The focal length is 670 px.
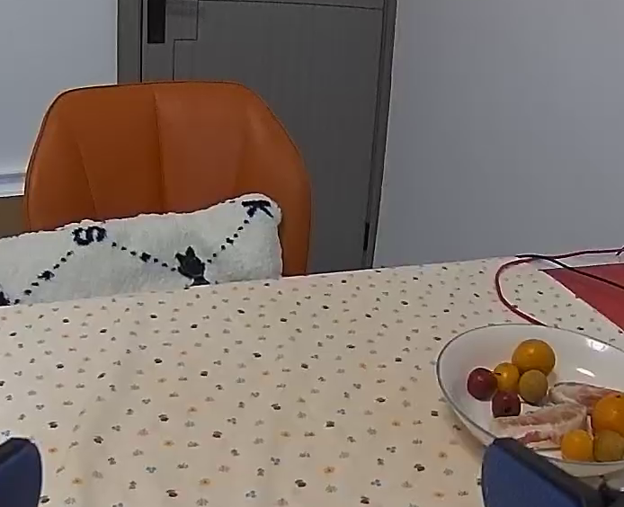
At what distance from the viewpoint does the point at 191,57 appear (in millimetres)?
1946

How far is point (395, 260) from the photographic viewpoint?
89.28 inches

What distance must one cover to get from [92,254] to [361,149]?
4.856 feet

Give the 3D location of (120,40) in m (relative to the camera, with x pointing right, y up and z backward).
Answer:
(-0.557, 0.636, -1.847)

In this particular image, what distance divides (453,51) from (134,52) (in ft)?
3.054

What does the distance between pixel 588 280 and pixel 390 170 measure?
4.870ft

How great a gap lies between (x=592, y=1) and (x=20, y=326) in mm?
1294

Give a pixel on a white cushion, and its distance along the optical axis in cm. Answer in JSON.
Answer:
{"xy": [129, 260], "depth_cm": 95.3}

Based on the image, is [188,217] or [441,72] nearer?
[188,217]

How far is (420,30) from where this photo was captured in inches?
78.07

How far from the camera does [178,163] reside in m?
1.120

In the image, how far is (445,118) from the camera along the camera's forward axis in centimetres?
190.7

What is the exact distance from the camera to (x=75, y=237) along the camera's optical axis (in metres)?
0.929

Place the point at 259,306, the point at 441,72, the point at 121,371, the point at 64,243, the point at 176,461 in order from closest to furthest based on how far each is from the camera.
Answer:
the point at 176,461 < the point at 121,371 < the point at 259,306 < the point at 64,243 < the point at 441,72

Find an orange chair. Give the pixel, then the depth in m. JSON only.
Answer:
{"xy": [165, 170], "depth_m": 1.117}

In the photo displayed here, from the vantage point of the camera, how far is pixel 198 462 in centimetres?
45.3

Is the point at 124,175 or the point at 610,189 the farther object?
the point at 610,189

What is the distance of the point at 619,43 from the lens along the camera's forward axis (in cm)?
124.7

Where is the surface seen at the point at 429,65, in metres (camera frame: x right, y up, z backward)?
(0.359, 0.571, -1.954)
